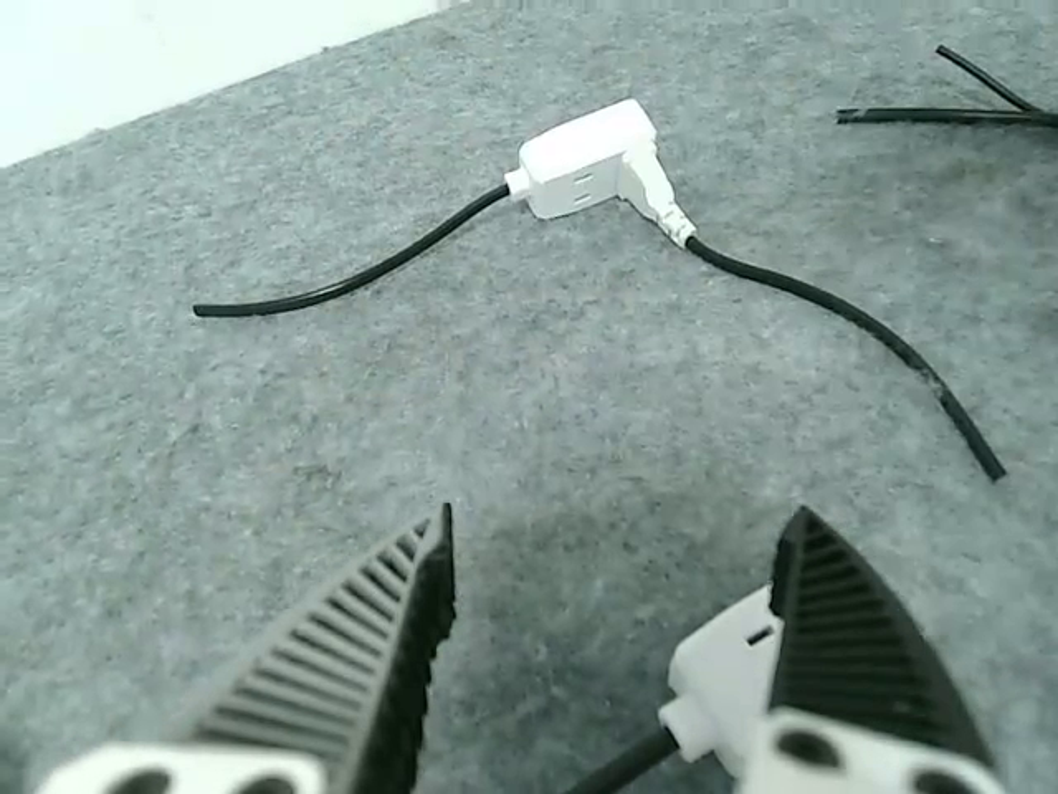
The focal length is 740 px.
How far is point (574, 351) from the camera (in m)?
0.248
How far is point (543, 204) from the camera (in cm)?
28.4
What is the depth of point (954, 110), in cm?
30.0
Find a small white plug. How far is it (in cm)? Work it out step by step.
Location: (721, 669)
Opposite edges: (698, 757), (741, 601)
Span in the image = √((741 - 698)² + (757 - 601)²) = 162 px
Actual span ≈ 3.4 cm
Depth = focal length · actual span / span in the image = 740 · 3.4 / 162 = 15.5 cm
